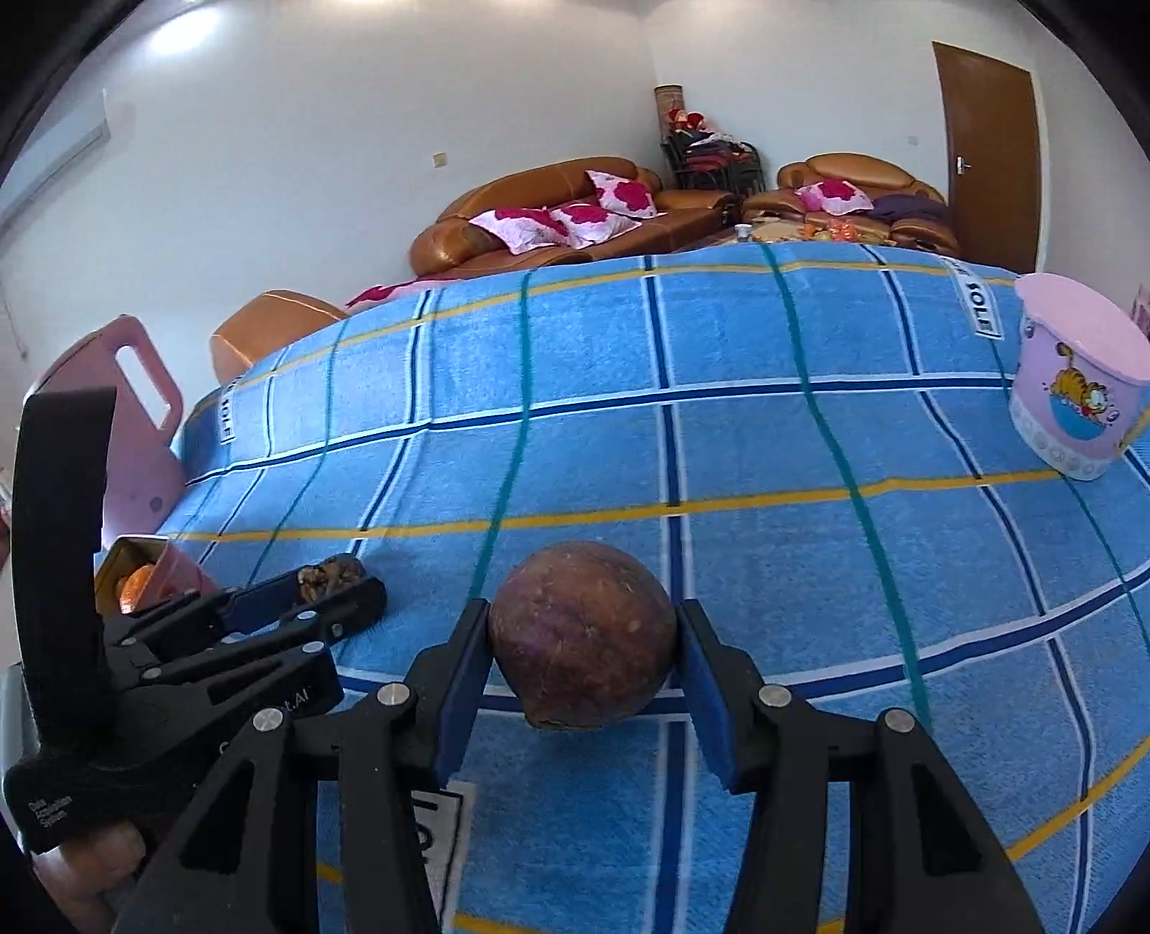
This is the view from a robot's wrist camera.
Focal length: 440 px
[INFO] object width the round brown-purple fruit (millimeters): 44
[INFO] sensor-to-round brown-purple fruit distance (millimeters): 93
